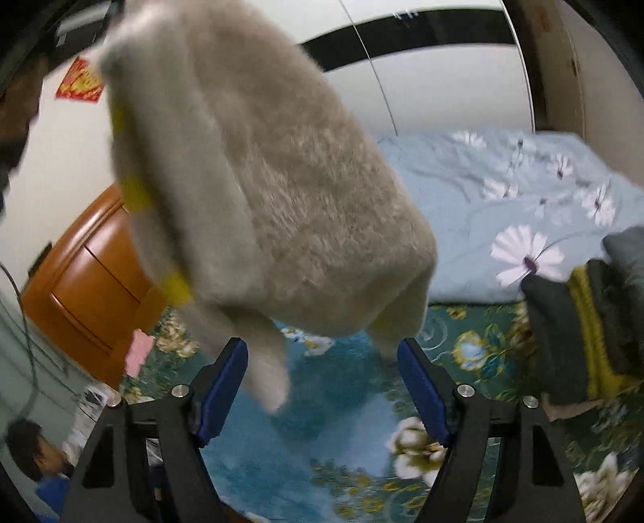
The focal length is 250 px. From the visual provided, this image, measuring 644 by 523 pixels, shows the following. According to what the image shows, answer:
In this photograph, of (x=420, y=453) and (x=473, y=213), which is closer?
(x=420, y=453)

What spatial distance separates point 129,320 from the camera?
881 millimetres

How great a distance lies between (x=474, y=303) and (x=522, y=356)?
0.158 meters

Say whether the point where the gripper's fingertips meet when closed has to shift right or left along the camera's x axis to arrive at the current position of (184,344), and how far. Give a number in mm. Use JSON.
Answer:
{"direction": "left", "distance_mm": 456}

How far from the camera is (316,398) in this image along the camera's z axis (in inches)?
17.96

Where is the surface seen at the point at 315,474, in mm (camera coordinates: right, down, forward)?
(-9, 350, 334)

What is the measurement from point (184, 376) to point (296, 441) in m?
0.422

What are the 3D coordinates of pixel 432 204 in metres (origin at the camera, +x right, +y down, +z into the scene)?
(0.335, -0.214, 0.672)

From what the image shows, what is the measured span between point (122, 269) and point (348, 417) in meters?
1.095

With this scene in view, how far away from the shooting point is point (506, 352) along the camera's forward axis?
34.9 centimetres

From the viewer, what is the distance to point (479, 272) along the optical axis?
1.462 ft

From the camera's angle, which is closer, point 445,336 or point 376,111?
point 445,336

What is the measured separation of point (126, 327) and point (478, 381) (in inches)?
50.28

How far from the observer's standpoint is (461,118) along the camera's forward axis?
117.0cm

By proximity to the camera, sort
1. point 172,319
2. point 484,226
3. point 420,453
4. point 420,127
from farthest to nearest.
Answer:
point 420,127, point 172,319, point 484,226, point 420,453

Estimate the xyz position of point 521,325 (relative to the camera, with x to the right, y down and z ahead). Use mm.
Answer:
(397, 99, 365)

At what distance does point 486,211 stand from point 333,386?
604 mm

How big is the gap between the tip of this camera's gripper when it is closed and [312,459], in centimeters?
37.4

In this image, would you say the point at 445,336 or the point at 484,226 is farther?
the point at 484,226

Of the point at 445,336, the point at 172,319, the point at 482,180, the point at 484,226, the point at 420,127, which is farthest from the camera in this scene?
the point at 420,127

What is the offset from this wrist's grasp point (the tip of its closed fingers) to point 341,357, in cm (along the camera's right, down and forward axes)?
(4.2, 13.6, 37.3)

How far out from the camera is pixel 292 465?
358 millimetres

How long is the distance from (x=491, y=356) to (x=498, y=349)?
0.022 metres

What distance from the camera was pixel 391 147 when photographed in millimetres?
1090

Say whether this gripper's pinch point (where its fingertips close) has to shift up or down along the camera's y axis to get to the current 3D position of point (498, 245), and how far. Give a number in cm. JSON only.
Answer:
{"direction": "up", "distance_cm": 10.8}

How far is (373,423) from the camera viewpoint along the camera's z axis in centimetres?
37.7

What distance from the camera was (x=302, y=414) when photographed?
0.439 meters
